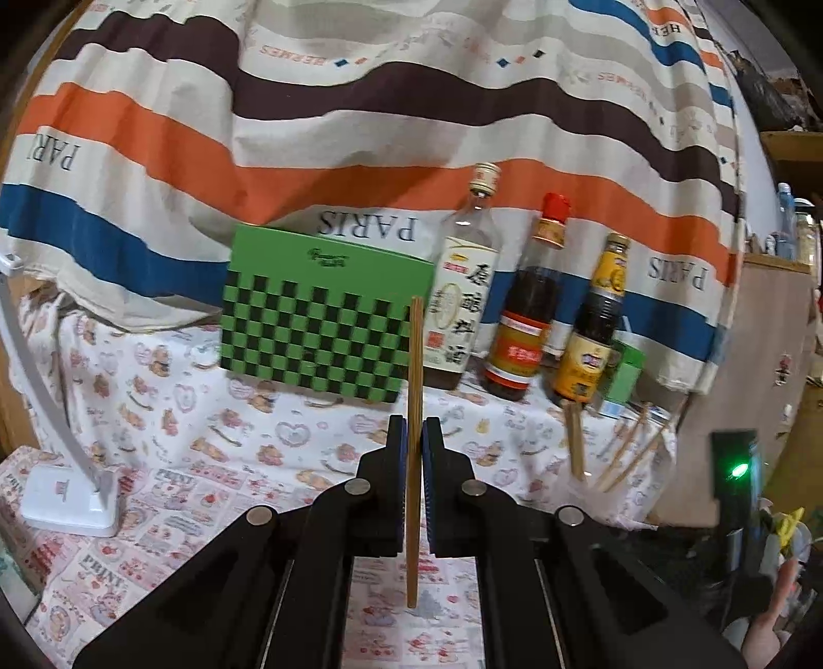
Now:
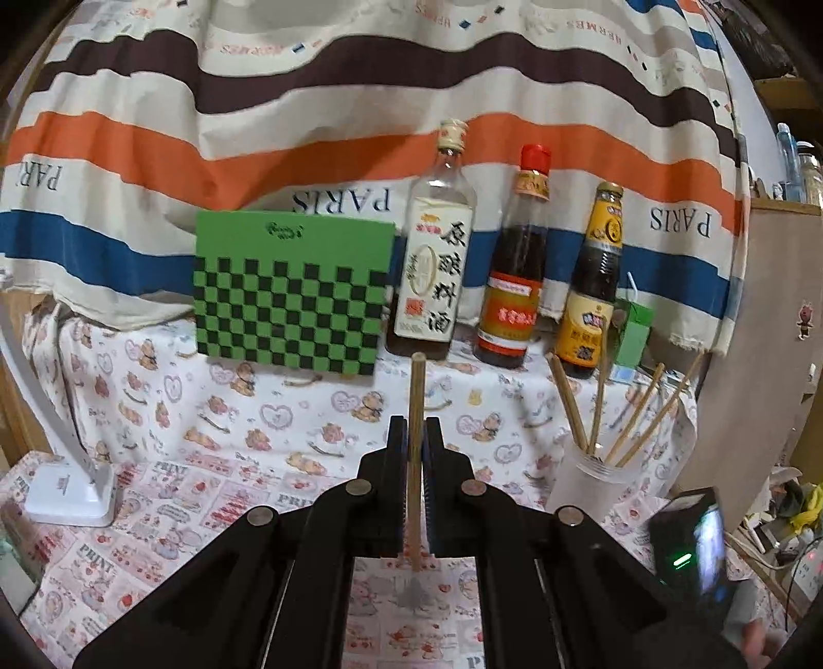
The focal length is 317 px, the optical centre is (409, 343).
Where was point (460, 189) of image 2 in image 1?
[487, 232]
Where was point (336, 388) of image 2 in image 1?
[356, 411]
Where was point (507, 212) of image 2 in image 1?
[525, 255]
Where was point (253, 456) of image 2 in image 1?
[262, 470]
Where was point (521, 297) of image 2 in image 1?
[531, 336]
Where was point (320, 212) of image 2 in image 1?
[346, 235]
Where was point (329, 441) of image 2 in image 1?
[343, 460]
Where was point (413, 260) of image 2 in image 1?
[438, 295]
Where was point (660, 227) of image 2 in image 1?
[657, 275]
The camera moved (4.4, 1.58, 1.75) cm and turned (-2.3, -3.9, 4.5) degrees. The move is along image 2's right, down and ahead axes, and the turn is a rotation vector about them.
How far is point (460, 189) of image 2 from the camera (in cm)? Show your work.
In image 1: (487, 232)
Lens distortion: too large to triangulate
Depth by eye ≈ 28.3 cm
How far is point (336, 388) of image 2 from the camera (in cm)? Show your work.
In image 1: (356, 411)
Lens distortion: small
Corrected for the turn = (356, 411) rotated by (2.3, 3.9, -4.5) degrees = (383, 400)
Shift in x = 383 - 336 = 47 px
Pixels from centre = 383 - 409 = -26 px
Depth = (focal length · move right - pixels from centre · move ahead) / shift = (317 · 4.4 - (-26) · 1.75) / 47 = (1394.8 - (-45.5)) / 47 = 1440.3 / 47 = 30.6 cm
